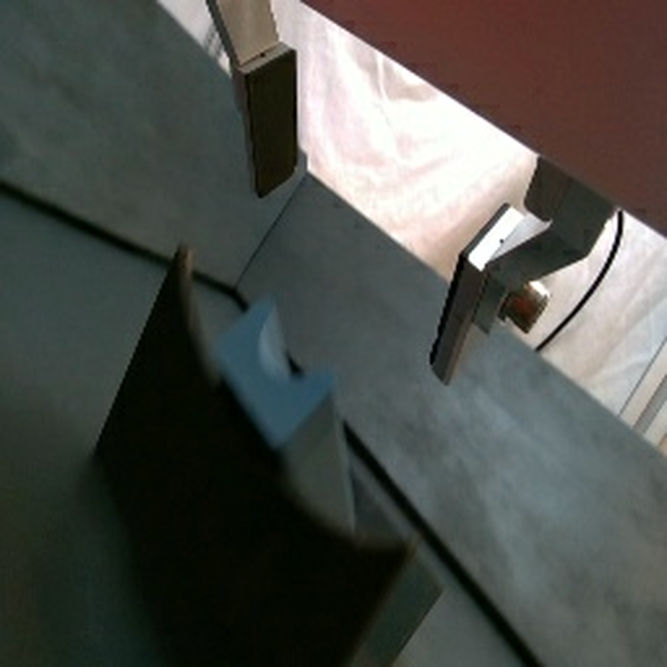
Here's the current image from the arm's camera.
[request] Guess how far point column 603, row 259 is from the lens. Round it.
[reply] about 19in
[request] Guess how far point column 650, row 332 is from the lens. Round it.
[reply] about 18in
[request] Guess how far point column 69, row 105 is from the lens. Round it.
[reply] about 13in
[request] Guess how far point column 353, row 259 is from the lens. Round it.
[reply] about 19in
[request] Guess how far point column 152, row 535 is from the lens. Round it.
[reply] about 6in
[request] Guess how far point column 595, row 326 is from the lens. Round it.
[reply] about 19in
